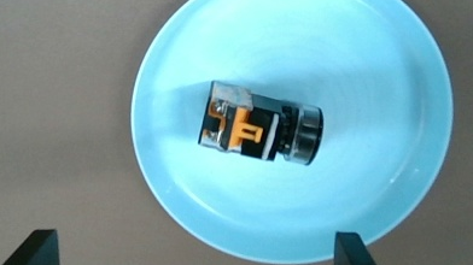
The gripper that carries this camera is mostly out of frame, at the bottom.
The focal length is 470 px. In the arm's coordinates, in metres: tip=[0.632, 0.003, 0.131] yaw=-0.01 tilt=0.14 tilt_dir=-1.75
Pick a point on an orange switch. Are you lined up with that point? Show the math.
Orange switch: pixel (260, 124)
Going straight down, the gripper lands at: (211, 154)
Error right in the image ~ 0.027 m
Error up in the image ~ 0.016 m
Image right, in the arm's axes = (cos(yaw), sin(yaw)) = (cos(-0.01), sin(-0.01)) = (1.000, -0.010)
Image up, in the arm's axes = (-sin(yaw), cos(yaw)) = (0.010, 1.000)
Move = error right * image right + error up * image up = 0.027 * (1.000, -0.010) + 0.016 * (0.010, 1.000) = (0.027, 0.016) m
Target = tip + move = (0.632, 0.003) + (0.027, 0.016) = (0.659, 0.019) m
Distance to move = sqrt(0.027**2 + 0.016**2) = 0.031 m
Lined up (within 0.02 m)? 0.031 >= 0.02, so no
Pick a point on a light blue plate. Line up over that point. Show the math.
Light blue plate: pixel (367, 29)
Going straight down, the gripper lands at: (211, 154)
Error right in the image ~ 0.089 m
Error up in the image ~ 0.064 m
Image right, in the arm's axes = (cos(yaw), sin(yaw)) = (cos(-0.01), sin(-0.01)) = (1.000, -0.010)
Image up, in the arm's axes = (-sin(yaw), cos(yaw)) = (0.010, 1.000)
Move = error right * image right + error up * image up = 0.089 * (1.000, -0.010) + 0.064 * (0.010, 1.000) = (0.090, 0.063) m
Target = tip + move = (0.632, 0.003) + (0.090, 0.063) = (0.722, 0.066) m
Distance to move = sqrt(0.090**2 + 0.063**2) = 0.110 m
Lined up before moving (within 0.02 m)? 0.110 >= 0.02, so no
